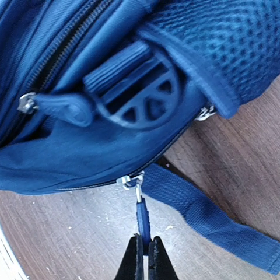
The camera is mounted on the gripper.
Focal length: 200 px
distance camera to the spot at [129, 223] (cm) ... 15.6
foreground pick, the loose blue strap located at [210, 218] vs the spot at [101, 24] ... spot at [101, 24]
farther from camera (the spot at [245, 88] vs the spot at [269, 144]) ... spot at [269, 144]
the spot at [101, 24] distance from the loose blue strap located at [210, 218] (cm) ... 13.3
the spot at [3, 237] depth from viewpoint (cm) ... 23.7
